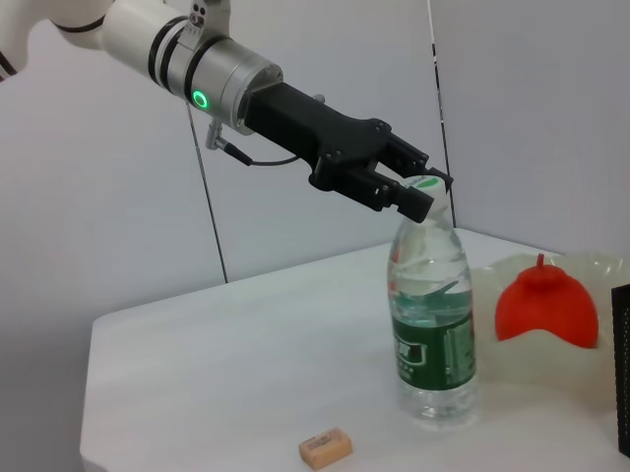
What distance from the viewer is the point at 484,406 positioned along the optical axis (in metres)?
0.460

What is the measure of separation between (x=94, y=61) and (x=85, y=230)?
0.234m

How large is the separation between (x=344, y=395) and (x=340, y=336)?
13.1 centimetres

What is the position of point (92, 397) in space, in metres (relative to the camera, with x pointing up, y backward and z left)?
(-0.158, -0.590, 0.225)

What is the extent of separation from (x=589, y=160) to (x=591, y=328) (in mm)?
278

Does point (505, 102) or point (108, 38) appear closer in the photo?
point (108, 38)

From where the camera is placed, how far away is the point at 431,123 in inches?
38.75

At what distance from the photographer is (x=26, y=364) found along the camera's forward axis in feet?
2.805

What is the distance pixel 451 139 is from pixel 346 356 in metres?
0.516

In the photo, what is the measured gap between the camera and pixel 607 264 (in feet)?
1.870

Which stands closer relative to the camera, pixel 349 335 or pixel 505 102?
pixel 349 335

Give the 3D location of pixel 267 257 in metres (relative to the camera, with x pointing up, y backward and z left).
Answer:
(-0.032, -0.948, 0.087)

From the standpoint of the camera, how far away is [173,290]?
2.965 feet

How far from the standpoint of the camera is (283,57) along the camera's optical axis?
2.944ft

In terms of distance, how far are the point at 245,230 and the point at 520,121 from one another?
16.93 inches

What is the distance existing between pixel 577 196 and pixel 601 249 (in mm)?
71

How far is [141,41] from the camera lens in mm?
420

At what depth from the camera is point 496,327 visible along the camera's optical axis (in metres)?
0.539

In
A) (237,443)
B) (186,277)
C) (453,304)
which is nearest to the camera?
(453,304)

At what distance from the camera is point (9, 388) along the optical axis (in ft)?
2.799

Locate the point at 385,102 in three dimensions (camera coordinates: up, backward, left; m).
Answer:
(0.216, -0.956, -0.102)

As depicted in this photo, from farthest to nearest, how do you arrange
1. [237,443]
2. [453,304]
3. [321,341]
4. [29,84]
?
[29,84], [321,341], [237,443], [453,304]

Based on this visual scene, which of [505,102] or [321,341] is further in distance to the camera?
[505,102]
